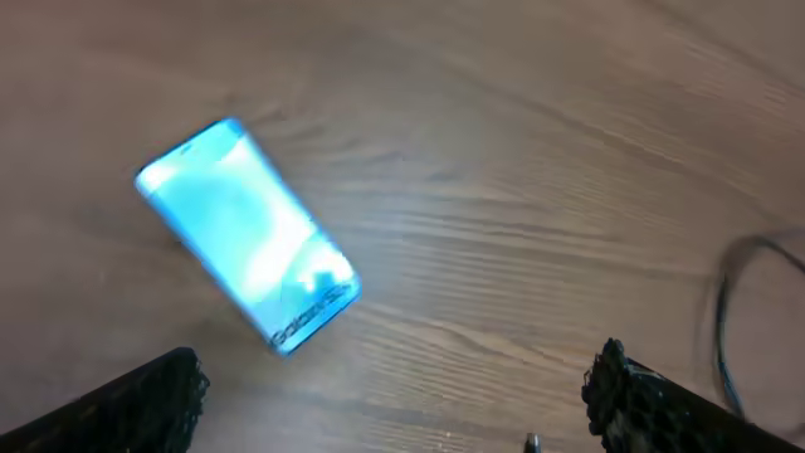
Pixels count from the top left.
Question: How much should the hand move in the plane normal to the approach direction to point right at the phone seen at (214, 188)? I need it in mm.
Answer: 127 mm left / 25 mm down

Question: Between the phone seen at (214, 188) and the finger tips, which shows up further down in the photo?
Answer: the finger tips

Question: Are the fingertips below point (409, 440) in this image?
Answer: no

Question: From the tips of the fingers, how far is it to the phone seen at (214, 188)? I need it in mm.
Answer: 227 mm

